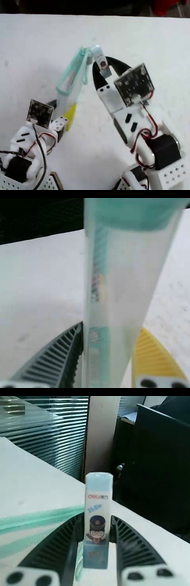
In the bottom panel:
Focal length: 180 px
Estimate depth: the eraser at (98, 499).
0.12 m, roughly.
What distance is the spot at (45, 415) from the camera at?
Close to 0.92 m.
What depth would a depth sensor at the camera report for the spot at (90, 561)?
The camera is 0.13 m from the spot at (90, 561).
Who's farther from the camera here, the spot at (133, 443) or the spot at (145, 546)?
The spot at (133, 443) is farther.
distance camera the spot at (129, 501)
The spot at (129, 501) sits about 0.95 m away.
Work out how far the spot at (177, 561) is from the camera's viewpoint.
Approximately 0.45 m.
